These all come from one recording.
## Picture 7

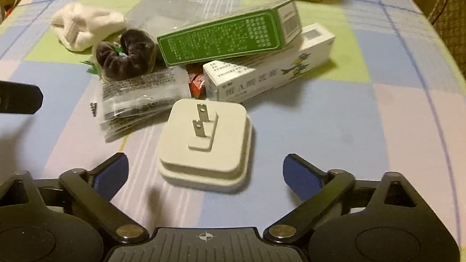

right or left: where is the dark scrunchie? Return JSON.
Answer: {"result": "left"}
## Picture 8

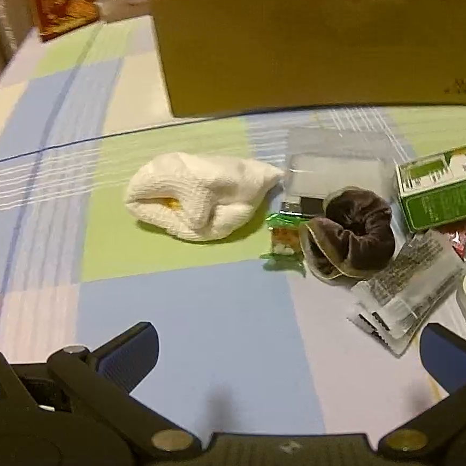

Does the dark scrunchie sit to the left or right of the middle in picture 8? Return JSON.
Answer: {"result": "right"}
